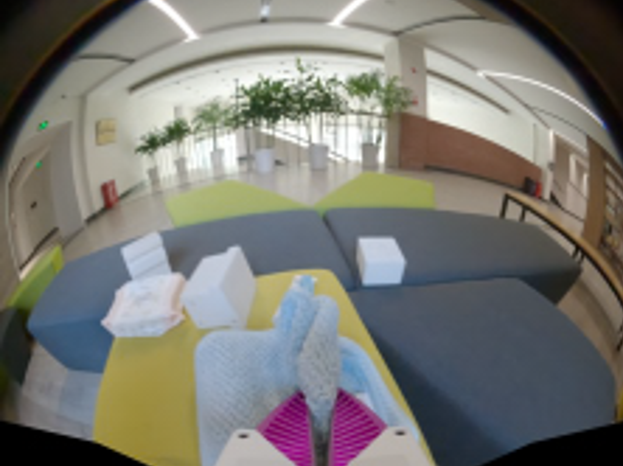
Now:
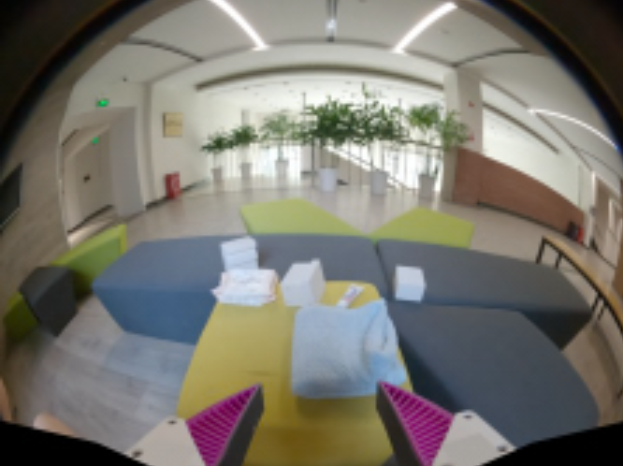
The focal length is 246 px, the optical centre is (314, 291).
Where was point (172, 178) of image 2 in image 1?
[108, 187]
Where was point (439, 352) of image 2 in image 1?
[444, 359]
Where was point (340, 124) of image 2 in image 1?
[274, 102]
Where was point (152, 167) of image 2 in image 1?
[88, 179]
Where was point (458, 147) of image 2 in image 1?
[402, 112]
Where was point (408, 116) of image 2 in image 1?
[345, 86]
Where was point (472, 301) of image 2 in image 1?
[464, 273]
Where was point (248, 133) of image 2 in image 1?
[180, 127]
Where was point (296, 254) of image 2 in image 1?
[221, 243]
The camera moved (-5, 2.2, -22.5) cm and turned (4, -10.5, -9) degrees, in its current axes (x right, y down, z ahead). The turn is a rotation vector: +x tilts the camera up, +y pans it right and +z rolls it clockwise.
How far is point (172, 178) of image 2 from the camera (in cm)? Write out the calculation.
In image 1: (108, 187)
Lens distortion: too large to triangulate
Depth ≈ 437.2 cm
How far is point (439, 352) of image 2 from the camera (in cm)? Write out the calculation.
In image 1: (444, 359)
Lens distortion: too large to triangulate
Depth ≈ 51.8 cm
